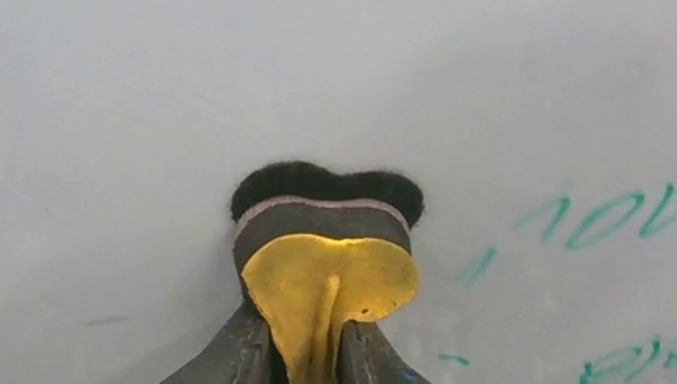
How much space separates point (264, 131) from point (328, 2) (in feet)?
0.086

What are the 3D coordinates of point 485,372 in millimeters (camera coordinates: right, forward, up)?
(43, 196, -53)

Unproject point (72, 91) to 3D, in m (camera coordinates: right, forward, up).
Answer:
(-0.044, 0.112, 0.017)

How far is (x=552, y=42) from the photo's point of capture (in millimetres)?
124

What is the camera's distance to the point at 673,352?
0.683 ft

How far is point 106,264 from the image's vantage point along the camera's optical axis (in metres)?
0.138

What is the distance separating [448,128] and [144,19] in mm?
60

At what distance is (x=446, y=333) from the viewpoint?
7.07 inches

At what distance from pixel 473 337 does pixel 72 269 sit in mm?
106

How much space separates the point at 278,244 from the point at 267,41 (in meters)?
0.035

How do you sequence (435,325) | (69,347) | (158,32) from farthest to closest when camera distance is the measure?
(435,325)
(69,347)
(158,32)

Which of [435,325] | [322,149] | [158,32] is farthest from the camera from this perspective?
[435,325]

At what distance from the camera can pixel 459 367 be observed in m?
0.191

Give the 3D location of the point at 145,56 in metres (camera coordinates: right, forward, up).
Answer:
(-0.031, 0.109, 0.022)

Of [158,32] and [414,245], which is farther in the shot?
[414,245]

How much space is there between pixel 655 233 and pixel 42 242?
5.57 inches

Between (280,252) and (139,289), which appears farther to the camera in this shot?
(139,289)

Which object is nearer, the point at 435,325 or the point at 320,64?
the point at 320,64

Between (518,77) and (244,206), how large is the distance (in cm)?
5.7

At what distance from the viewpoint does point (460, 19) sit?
117mm

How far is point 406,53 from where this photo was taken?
11.9 cm

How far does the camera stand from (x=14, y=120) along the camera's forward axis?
4.48 inches

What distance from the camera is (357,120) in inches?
4.97
